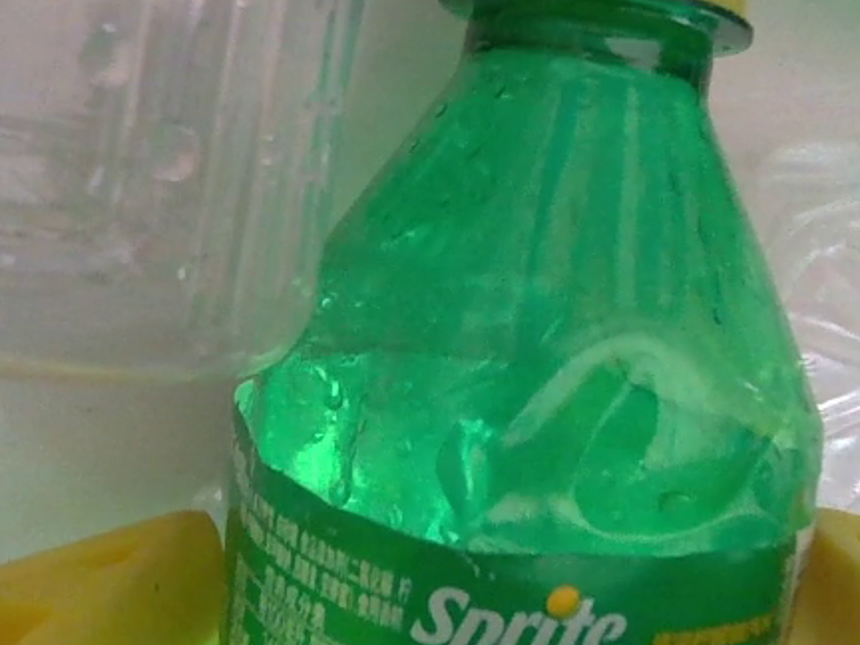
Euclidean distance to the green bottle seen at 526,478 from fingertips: 3.6 centimetres.
